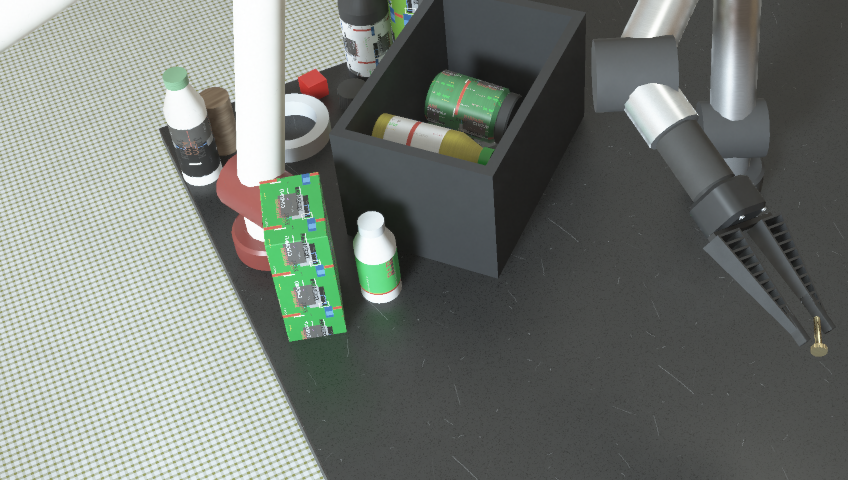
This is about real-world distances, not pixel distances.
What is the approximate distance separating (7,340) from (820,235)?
152.6 cm

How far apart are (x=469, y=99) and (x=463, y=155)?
0.11 metres

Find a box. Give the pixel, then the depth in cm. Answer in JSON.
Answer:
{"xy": [302, 256], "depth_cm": 135.8}

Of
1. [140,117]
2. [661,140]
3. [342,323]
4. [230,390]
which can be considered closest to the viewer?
[661,140]

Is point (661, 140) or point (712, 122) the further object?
point (712, 122)

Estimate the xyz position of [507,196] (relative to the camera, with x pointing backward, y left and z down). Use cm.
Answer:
(-144.6, -9.5, -4.9)

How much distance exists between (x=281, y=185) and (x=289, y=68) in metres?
1.48

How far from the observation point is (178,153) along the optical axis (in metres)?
1.61

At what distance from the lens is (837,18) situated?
5.799 feet

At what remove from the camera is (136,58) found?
2.90 metres

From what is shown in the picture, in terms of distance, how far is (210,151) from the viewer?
1615 mm

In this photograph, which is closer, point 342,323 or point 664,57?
point 664,57

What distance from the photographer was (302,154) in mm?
1655

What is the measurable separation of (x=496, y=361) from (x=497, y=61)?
1.430 feet

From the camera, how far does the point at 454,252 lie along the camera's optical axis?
1.50 meters

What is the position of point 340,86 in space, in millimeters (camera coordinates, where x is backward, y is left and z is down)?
(-1716, 113, -207)

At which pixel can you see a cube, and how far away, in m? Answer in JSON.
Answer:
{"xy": [313, 84], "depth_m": 1.717}

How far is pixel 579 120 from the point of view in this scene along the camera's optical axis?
1.66 m

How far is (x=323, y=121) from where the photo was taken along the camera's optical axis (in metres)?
1.67
